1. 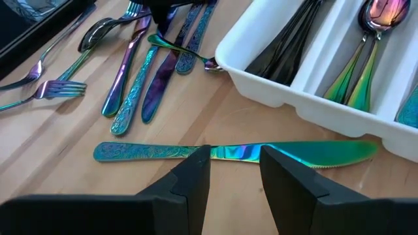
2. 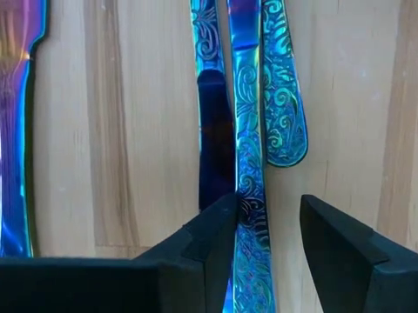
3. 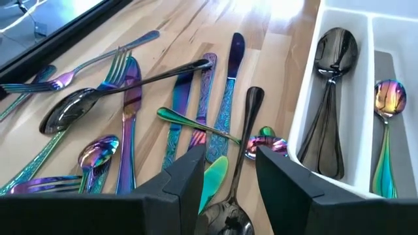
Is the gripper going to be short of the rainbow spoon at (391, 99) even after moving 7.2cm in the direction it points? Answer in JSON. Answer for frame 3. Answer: {"result": true}
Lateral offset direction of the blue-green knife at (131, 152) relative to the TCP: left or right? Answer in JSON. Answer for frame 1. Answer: {"result": "left"}
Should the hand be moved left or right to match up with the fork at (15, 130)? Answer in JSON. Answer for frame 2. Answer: {"result": "left"}
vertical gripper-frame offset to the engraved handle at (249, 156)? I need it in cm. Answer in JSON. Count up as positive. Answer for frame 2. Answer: {"up_cm": 2.0}
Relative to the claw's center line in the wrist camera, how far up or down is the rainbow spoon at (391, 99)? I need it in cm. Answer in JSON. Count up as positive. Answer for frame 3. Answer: {"up_cm": 0.3}
